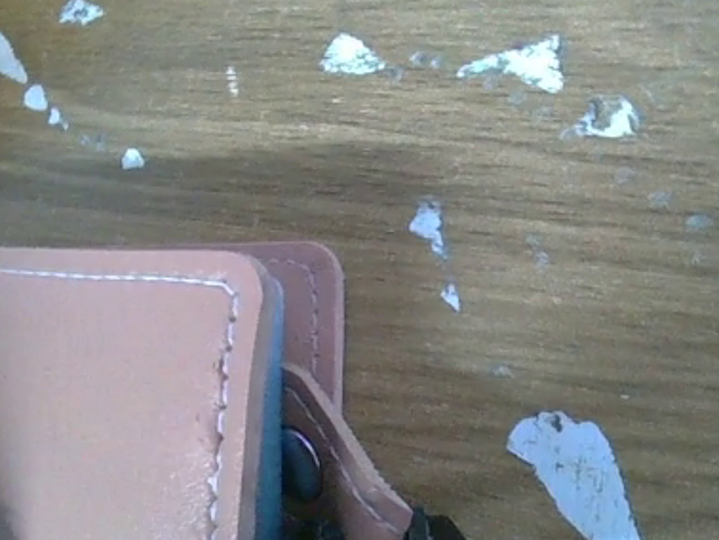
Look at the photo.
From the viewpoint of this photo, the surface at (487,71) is 95 mm away.
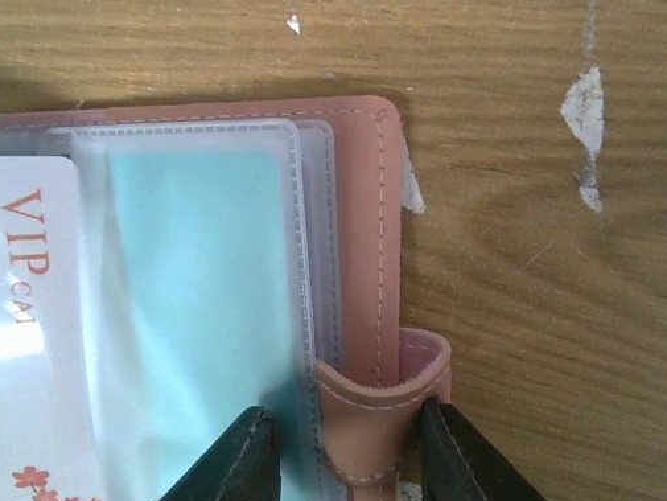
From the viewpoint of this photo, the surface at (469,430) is 79 mm away.
